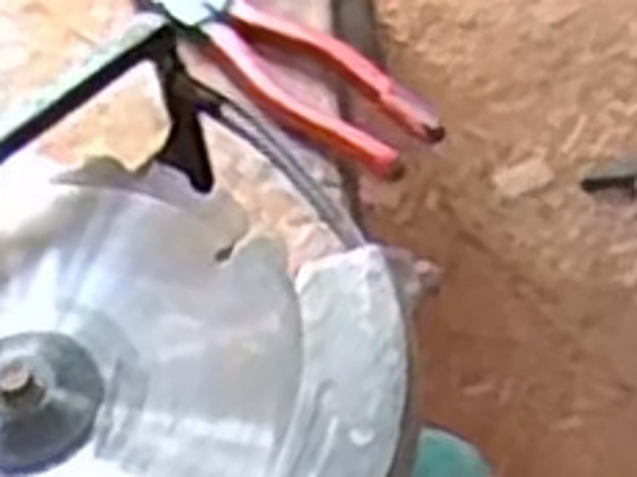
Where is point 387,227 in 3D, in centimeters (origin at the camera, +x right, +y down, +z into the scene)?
(5.5, -0.9, 148.2)

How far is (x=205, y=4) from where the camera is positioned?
85.5 cm

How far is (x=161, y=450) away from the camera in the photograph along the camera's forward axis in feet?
1.703

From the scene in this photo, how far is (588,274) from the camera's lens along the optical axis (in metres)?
1.473

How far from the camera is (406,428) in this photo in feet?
1.632

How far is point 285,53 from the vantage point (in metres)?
0.843

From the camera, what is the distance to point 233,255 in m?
0.553

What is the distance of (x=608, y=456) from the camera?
1387mm

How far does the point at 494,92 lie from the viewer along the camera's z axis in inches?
61.18

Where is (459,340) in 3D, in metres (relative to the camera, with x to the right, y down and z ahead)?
(0.108, 0.078, 1.432)

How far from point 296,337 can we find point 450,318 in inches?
36.65

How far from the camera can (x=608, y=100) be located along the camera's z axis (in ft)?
5.102

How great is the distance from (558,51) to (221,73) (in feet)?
2.606

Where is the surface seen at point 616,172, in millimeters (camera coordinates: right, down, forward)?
(245, -54, 1521)
